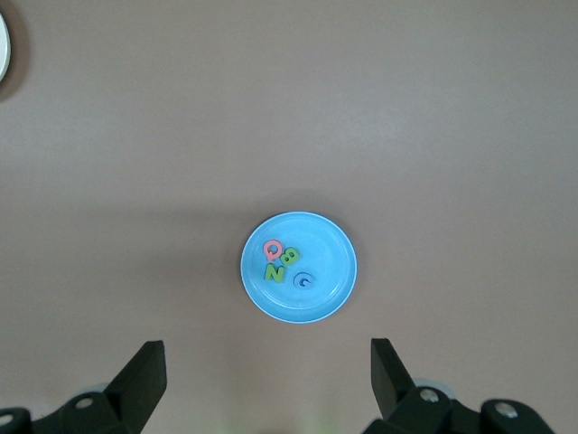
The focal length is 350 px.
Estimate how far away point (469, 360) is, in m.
0.636
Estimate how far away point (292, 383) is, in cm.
66.0
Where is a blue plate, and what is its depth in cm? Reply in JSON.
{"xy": [298, 259], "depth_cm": 61.3}
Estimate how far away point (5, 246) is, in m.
0.641
